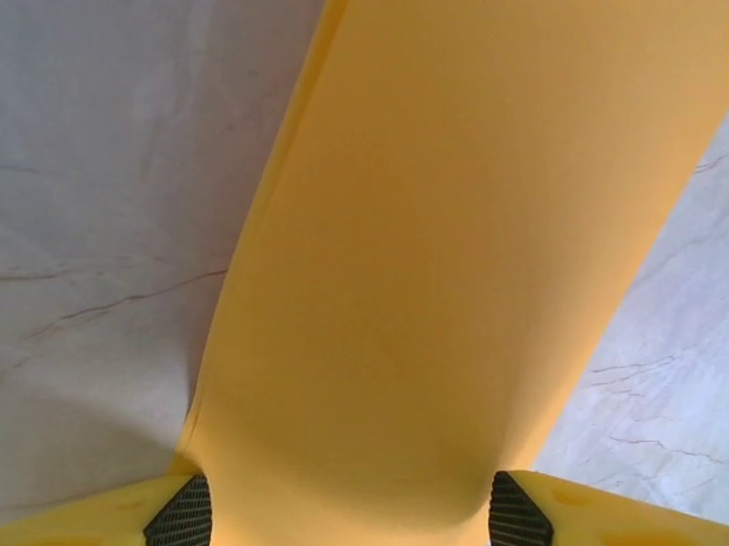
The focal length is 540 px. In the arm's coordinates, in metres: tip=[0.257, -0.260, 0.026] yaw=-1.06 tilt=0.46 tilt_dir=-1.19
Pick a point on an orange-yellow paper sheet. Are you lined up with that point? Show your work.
Orange-yellow paper sheet: pixel (497, 132)
Going straight down, the gripper lands at: (324, 461)
Gap right in the picture ≈ 0.030 m
Gap up in the picture ≈ 0.058 m
Picture right, in the arm's axes = (cos(yaw), sin(yaw)) = (cos(-1.06), sin(-1.06)) = (0.489, -0.872)
Picture up, in the arm's axes = (-sin(yaw), cos(yaw)) = (0.872, 0.489)
Move = gap right × picture right + gap up × picture up = 0.030 × (0.489, -0.872) + 0.058 × (0.872, 0.489) = (0.065, 0.002) m
Goal = tip + move = (0.257, -0.260) + (0.065, 0.002) = (0.322, -0.258) m
Distance to move = √(0.065² + 0.002²) = 0.065 m
Lined up (within 0.02 m)? 0.065 ≥ 0.02, so no
